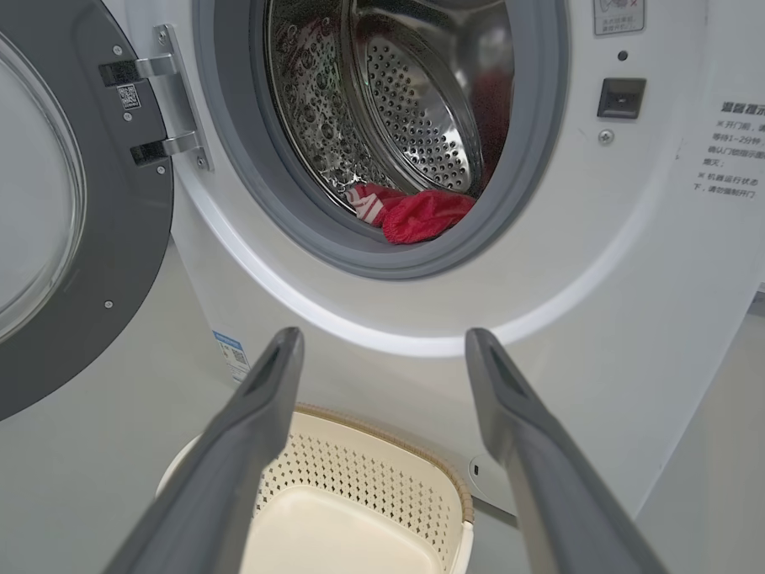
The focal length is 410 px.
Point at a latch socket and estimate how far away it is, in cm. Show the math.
Location: (619, 98)
Edges: (600, 97), (642, 99)
Apparent size = √((642 − 600)² + (99 − 97)²) = 42 px
True size ≈ 2.1 cm
Depth = focal length × true size ÷ apparent size = 410 × 2.1 ÷ 42 = 20.5 cm
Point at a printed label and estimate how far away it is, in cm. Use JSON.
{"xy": [742, 146], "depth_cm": 19.1}
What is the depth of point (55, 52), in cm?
31.2
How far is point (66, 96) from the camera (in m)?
0.326
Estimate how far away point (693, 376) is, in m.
0.265
